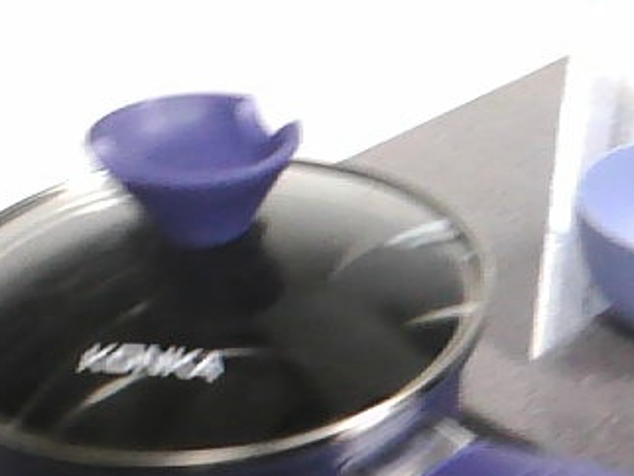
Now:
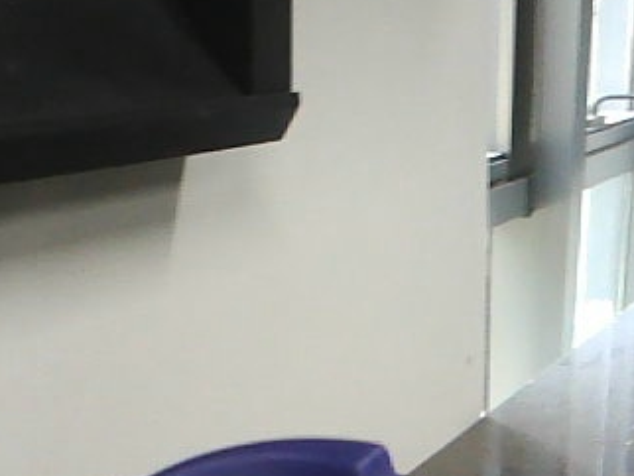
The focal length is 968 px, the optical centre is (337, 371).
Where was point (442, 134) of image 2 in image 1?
out of view
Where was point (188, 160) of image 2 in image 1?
out of view
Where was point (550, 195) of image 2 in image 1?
out of view
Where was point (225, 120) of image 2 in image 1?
out of view
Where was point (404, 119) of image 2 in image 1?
out of view
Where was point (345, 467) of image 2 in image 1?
moved
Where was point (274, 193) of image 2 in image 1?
out of view
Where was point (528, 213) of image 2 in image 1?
out of view
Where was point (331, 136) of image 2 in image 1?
out of view
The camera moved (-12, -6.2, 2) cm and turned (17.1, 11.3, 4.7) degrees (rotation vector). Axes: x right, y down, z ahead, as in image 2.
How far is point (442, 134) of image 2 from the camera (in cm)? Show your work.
Match in image 1: out of view, so can't triangulate
Depth ~ 70.9 cm
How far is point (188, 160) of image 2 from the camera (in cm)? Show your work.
Match in image 1: out of view, so can't triangulate
Depth ~ 49.3 cm
